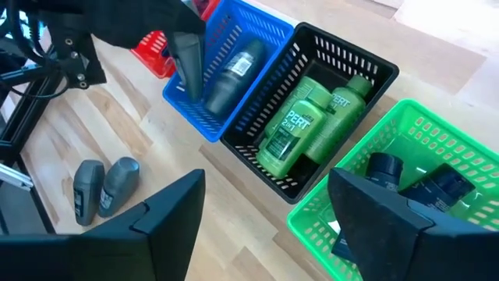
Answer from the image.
- fingertip distance (the black basket near 352,58) (mm): 194
- TCP lateral offset to the green basket near 425,136 (mm): right by 148
- the green basket near 425,136 ahead of fingertips along the gripper's axis (mm): 117
